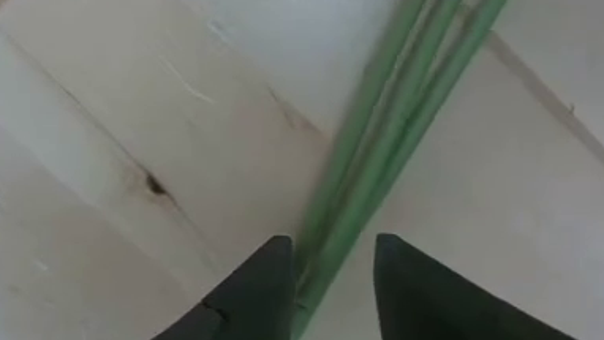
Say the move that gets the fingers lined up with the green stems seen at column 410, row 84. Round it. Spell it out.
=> two centimetres right; three centimetres up
